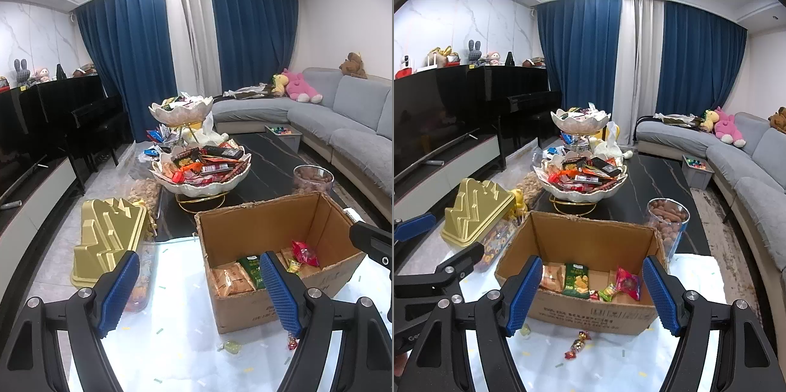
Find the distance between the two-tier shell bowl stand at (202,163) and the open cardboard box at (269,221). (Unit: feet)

roughly 0.8 ft

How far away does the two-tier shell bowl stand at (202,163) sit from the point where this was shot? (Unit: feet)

roughly 1.7 ft

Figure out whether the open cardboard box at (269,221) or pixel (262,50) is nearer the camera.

the open cardboard box at (269,221)

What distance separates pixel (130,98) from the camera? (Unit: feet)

roughly 7.3 ft

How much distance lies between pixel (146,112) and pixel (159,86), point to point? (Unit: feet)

roughly 1.3 ft

